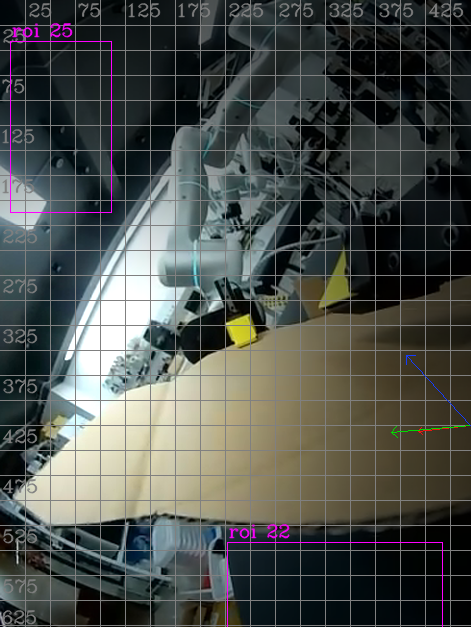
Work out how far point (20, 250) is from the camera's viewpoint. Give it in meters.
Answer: Point (20, 250) sits about 2.66 m away.
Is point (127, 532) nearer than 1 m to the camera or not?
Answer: No.
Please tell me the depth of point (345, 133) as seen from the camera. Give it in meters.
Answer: 5.08 m.
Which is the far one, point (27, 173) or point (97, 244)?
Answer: That would be point (97, 244).
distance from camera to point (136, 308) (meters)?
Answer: That's 4.81 m.
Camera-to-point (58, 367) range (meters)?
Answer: About 4.21 m.
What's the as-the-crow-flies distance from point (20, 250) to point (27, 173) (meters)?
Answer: They're about 1.10 m apart.
